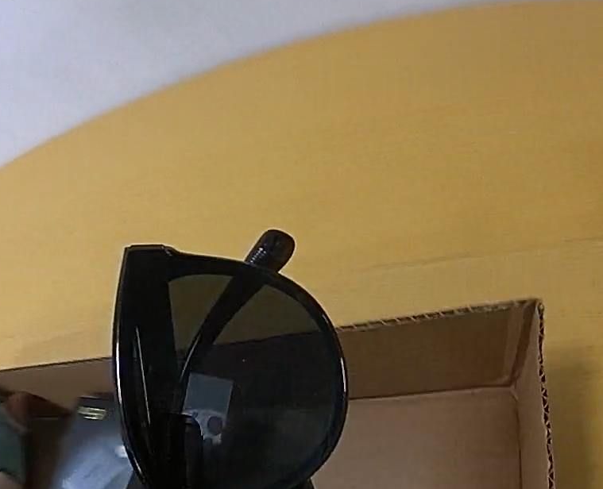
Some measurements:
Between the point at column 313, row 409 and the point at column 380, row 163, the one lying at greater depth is the point at column 380, row 163.
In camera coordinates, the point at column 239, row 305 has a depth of 10 centimeters.
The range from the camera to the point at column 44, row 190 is 61 centimeters.
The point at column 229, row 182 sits 46 centimeters from the camera.
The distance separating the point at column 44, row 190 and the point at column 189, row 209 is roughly 30 centimeters.
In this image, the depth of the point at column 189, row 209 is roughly 45 centimeters.
